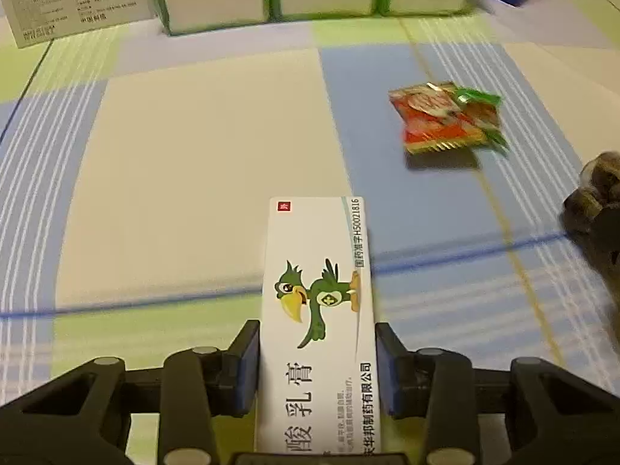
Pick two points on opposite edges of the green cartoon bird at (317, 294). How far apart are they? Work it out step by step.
Real size ≈ 2.8 cm
Endpoints: (284, 309), (359, 277)
Apparent size = √((359 − 284)² + (309 − 277)²) = 82 px
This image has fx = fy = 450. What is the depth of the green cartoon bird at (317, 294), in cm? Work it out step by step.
Distance from the camera = focal length × real size ÷ apparent size = 450 × 2.8 ÷ 82 = 15.4 cm
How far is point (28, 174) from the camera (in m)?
0.223
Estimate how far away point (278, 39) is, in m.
0.302
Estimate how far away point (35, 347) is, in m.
0.165
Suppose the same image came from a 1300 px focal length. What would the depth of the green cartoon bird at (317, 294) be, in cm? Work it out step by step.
Distance from the camera = focal length × real size ÷ apparent size = 1300 × 2.8 ÷ 82 = 44.4 cm
